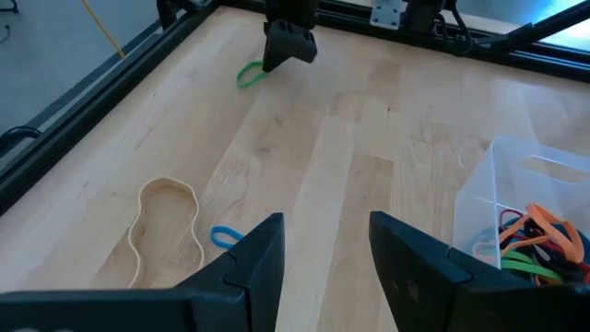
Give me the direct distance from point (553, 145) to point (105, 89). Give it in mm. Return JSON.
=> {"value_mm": 584}
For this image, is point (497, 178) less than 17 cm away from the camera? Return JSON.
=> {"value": false}
